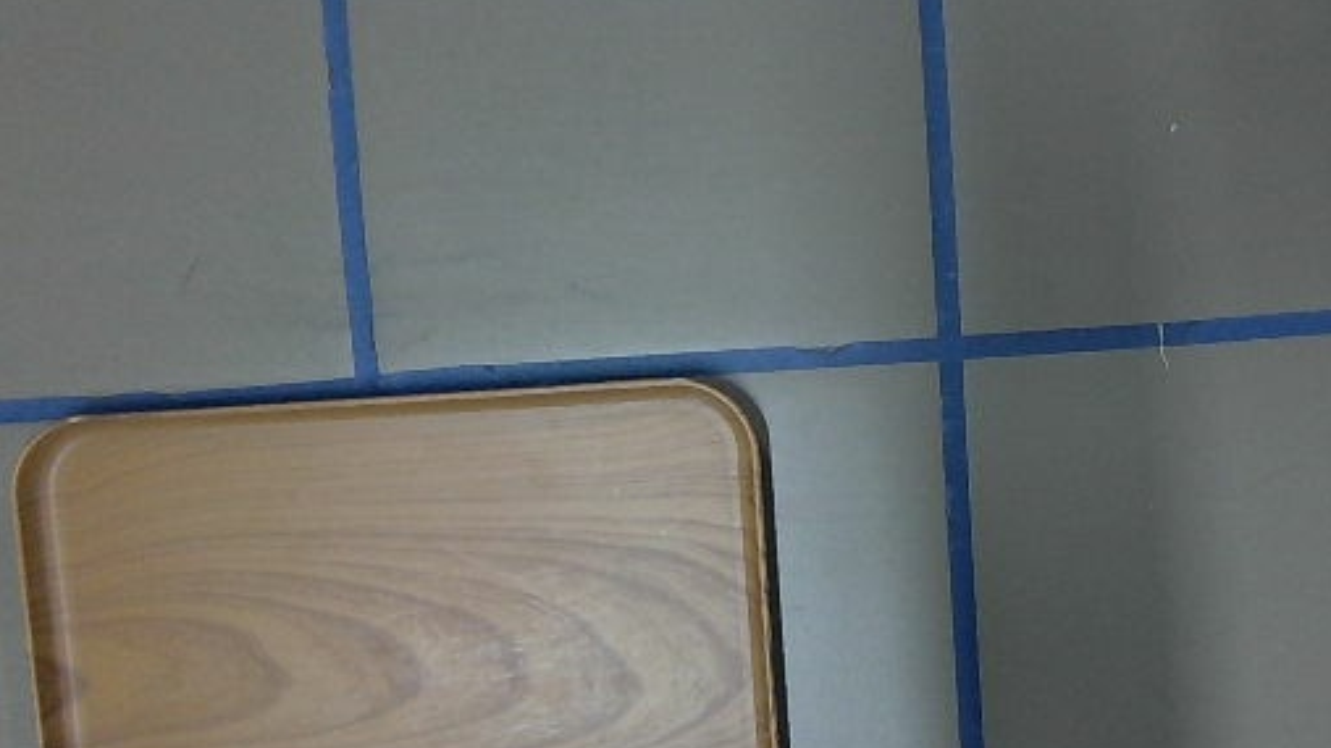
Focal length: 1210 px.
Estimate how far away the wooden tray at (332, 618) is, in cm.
51.3
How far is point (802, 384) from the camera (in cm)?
50.6
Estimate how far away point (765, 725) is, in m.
0.51
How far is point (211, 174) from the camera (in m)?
0.50
